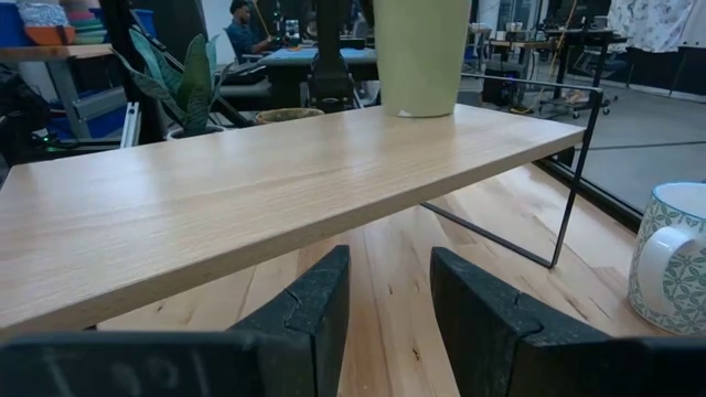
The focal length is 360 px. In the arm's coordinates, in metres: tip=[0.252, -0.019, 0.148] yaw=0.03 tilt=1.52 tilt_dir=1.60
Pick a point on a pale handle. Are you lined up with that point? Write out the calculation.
Pale handle: at (667, 240)
Going straight down, the gripper lands at: (388, 335)
Gap right in the image ≈ 0.237 m
Gap up in the image ≈ 0.152 m
Image right, in the arm's axes = (cos(yaw), sin(yaw)) = (cos(0.03), sin(0.03)) = (1.000, 0.030)
Image up, in the arm's axes = (-sin(yaw), cos(yaw)) = (-0.030, 1.000)
Move = gap right × image right + gap up × image up = 0.237 × (1.000, 0.030) + 0.152 × (-0.030, 1.000) = (0.232, 0.159) m
Goal = tip + move = (0.252, -0.019) + (0.232, 0.159) = (0.484, 0.140) m
Distance to move = √(0.232² + 0.159²) = 0.281 m
Lined up (within 0.02 m)? 0.281 ≥ 0.02, so no
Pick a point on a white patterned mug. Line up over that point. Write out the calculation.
White patterned mug: at (667, 269)
Going straight down, the gripper lands at: (388, 335)
Gap right in the image ≈ 0.236 m
Gap up in the image ≈ 0.144 m
Image right, in the arm's axes = (cos(yaw), sin(yaw)) = (cos(0.03), sin(0.03)) = (1.000, 0.030)
Image up, in the arm's axes = (-sin(yaw), cos(yaw)) = (-0.030, 1.000)
Move = gap right × image right + gap up × image up = 0.236 × (1.000, 0.030) + 0.144 × (-0.030, 1.000) = (0.232, 0.151) m
Goal = tip + move = (0.252, -0.019) + (0.232, 0.151) = (0.484, 0.132) m
Distance to move = √(0.232² + 0.151²) = 0.277 m
Lined up before the move (within 0.02 m)? 0.277 ≥ 0.02, so no
